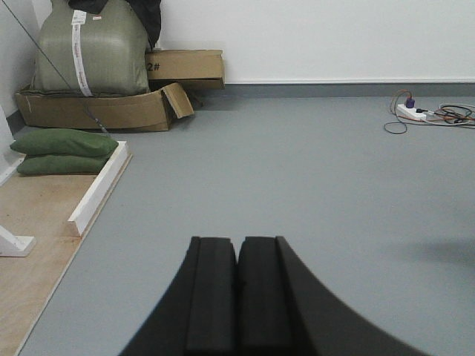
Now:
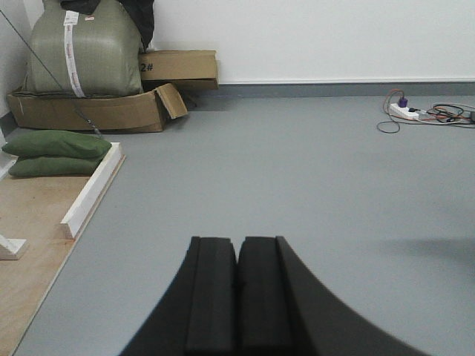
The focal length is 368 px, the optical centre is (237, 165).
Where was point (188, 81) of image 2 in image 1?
[194, 81]
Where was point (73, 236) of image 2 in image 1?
[80, 234]
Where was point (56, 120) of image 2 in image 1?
[64, 119]
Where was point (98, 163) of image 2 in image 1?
[105, 162]
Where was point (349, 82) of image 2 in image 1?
[355, 82]
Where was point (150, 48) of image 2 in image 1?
[157, 48]
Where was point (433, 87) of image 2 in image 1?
[440, 87]
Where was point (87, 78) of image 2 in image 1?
[95, 77]
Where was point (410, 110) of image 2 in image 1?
[417, 110]
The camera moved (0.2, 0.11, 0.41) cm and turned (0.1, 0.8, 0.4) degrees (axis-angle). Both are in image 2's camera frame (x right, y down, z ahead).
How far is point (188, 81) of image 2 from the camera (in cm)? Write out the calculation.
Same point in image 1: (194, 81)
Lens distortion: small
Without the rotation = (194, 81) rotated by (-0.1, -0.8, -0.4) degrees = (188, 82)
Shift in y = 82 − 81 = 1 px, too small to triangulate
Depth ≈ 237.3 cm
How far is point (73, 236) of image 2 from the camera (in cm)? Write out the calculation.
Same point in image 1: (80, 234)
Lens distortion: small
Without the rotation = (80, 234) rotated by (-0.1, -0.8, -0.4) degrees = (74, 236)
Shift in x = 74 − 73 = 1 px, too small to triangulate
Depth ≈ 144.1 cm
